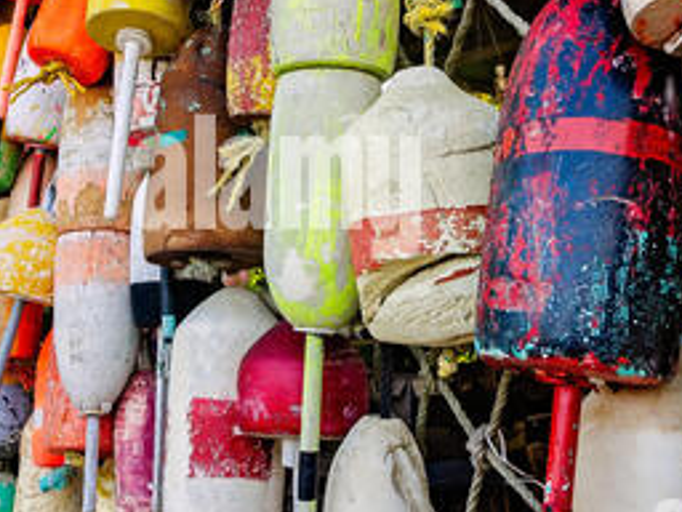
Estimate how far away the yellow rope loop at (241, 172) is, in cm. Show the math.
Endpoints: (255, 123), (250, 206)
True size ≈ 9.6 cm
Size in pixels = √((255 − 250)² + (206 − 123)²) = 83 px
Focal length ≈ 890 px
Distance from the camera = focal length × true size / size in pixels = 890 × 9.6 / 83 = 102.9 cm
